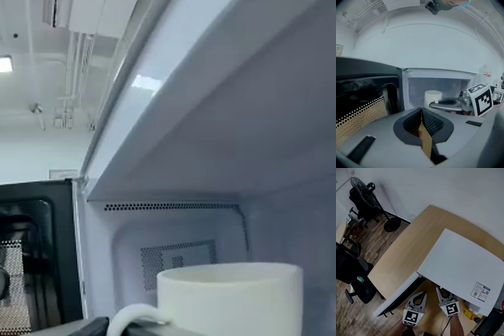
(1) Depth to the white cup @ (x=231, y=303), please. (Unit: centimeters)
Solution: The white cup @ (x=231, y=303) sits about 6.9 cm away.
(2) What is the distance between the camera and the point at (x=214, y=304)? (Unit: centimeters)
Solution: Maybe 7.0 cm.
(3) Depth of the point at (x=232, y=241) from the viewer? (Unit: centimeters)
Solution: That's 28.7 cm.
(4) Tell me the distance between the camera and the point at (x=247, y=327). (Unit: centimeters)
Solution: I'd say 6.3 cm.
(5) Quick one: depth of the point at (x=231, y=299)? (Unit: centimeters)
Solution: It's about 6.9 cm away.
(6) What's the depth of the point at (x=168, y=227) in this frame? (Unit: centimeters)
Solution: 23.2 cm or so.
